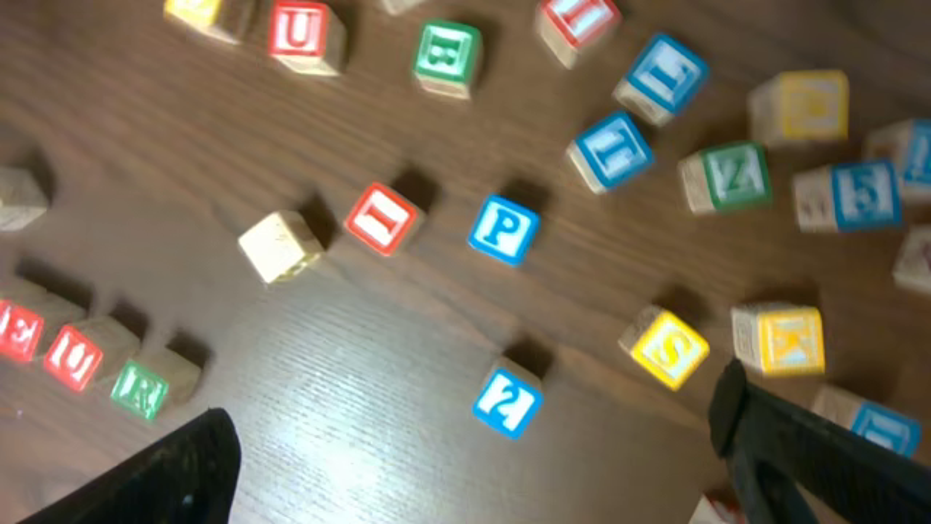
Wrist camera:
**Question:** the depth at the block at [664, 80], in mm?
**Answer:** 238 millimeters

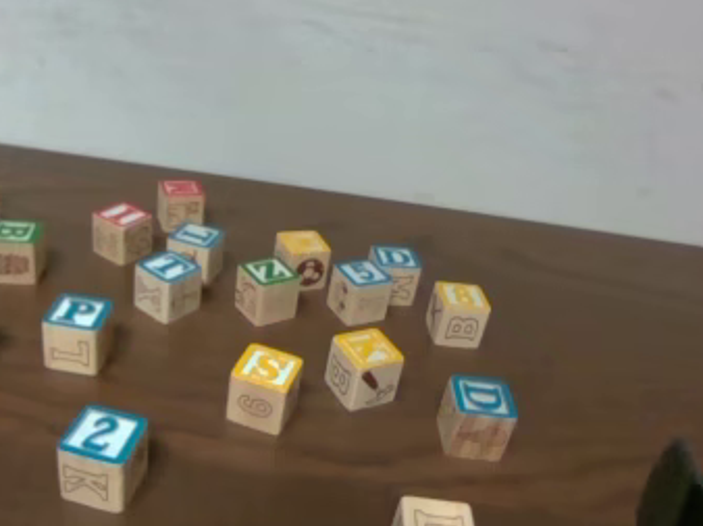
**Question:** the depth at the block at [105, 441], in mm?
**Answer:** 283 millimeters

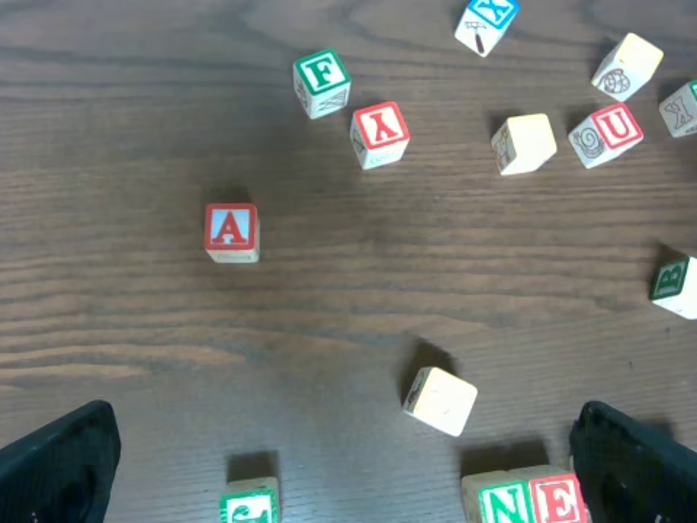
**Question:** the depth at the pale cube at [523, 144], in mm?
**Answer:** 316 millimeters

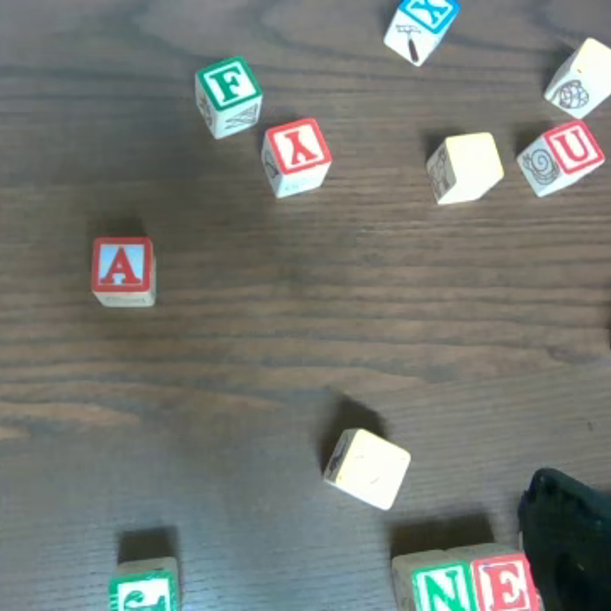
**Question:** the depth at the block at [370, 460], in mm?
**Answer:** 273 millimeters

